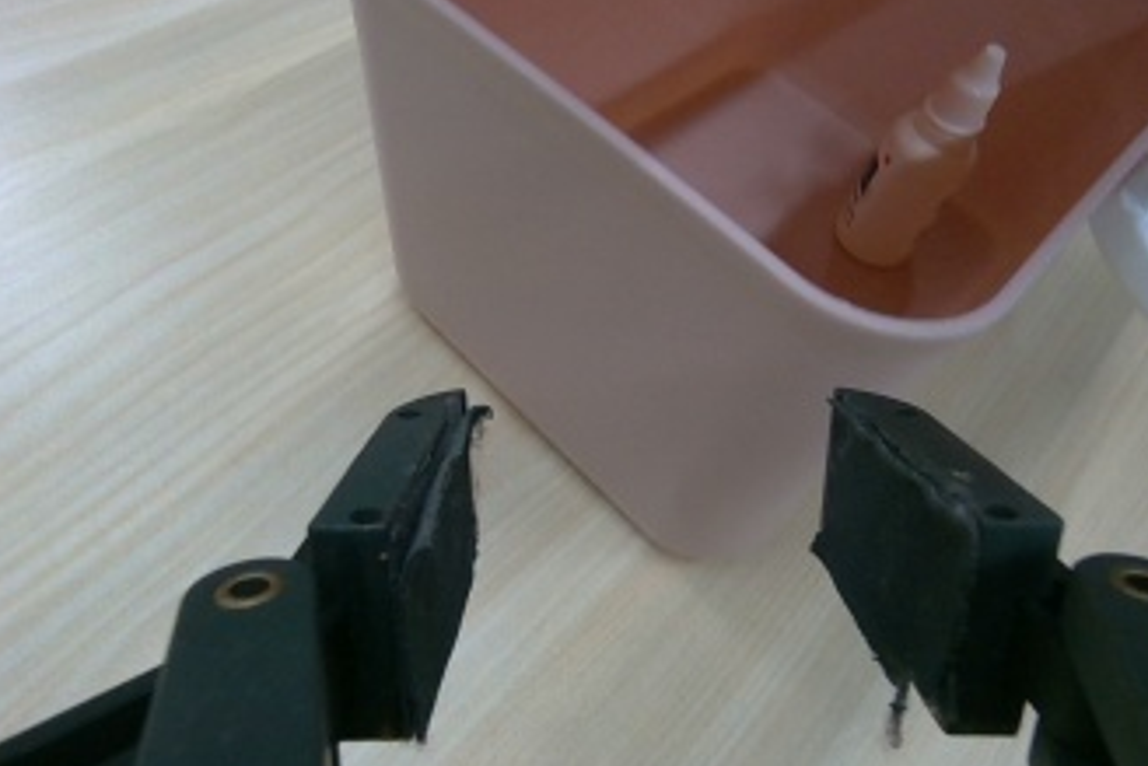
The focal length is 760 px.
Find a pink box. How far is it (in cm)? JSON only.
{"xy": [603, 211], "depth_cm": 14.2}
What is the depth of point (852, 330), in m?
0.12
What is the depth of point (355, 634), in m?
0.07
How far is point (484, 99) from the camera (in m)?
0.15
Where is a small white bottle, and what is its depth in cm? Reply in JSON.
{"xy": [918, 173], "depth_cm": 26.2}
